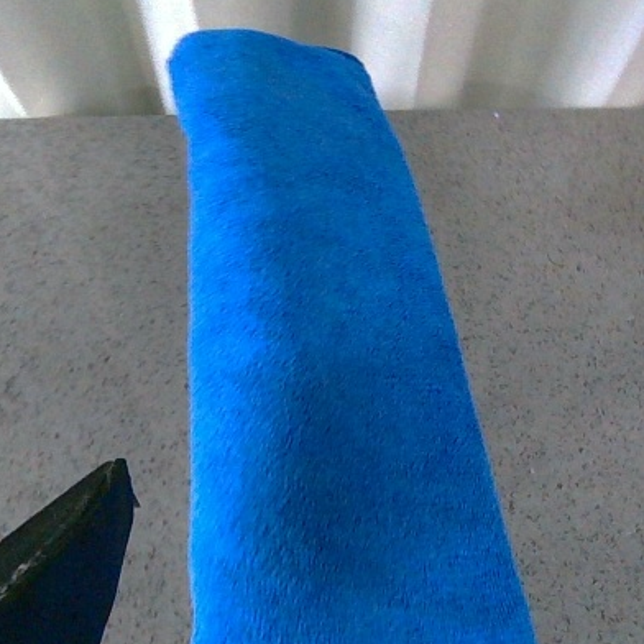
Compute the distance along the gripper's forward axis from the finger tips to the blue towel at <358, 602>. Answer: roughly 5.3 cm
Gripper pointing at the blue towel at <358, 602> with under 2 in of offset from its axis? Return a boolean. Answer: false
